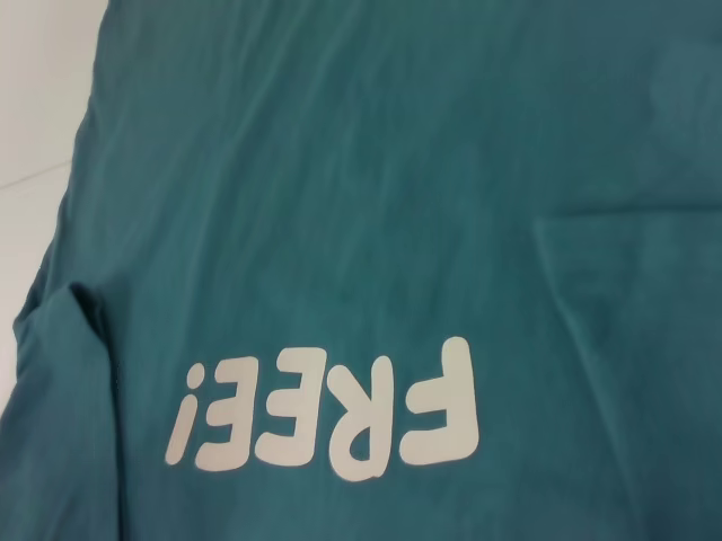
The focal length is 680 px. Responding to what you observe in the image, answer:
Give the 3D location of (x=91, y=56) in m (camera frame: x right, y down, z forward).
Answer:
(-0.234, -0.184, 0.586)

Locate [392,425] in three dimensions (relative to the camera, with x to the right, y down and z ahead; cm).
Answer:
(1.0, 6.1, 27.5)

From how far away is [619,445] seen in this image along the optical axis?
219 mm

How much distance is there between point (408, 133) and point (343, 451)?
0.151 meters

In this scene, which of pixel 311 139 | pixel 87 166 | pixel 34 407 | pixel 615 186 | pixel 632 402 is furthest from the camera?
pixel 87 166

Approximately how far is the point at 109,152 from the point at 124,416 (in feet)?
0.693

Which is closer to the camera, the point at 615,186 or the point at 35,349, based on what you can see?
the point at 615,186

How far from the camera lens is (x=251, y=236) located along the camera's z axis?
372mm

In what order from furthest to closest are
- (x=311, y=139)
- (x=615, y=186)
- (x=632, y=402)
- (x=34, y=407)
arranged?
(x=34, y=407) → (x=311, y=139) → (x=615, y=186) → (x=632, y=402)

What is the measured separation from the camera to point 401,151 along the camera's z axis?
327mm

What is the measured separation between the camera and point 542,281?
25.8 centimetres

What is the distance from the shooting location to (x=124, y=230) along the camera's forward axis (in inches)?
17.74

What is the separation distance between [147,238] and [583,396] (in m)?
0.297

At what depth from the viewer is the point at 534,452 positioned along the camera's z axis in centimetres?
23.6

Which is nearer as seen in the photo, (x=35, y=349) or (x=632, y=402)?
(x=632, y=402)

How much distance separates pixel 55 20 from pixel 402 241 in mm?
530

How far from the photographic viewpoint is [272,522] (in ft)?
0.964

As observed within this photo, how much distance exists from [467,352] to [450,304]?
2.3 cm

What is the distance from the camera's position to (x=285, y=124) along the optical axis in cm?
38.8

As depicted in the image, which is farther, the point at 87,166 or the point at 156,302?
the point at 87,166

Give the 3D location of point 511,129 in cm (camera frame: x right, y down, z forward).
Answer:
(6.1, -6.2, 29.3)

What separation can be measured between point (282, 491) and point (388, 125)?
179mm

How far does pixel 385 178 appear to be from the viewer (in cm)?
32.7
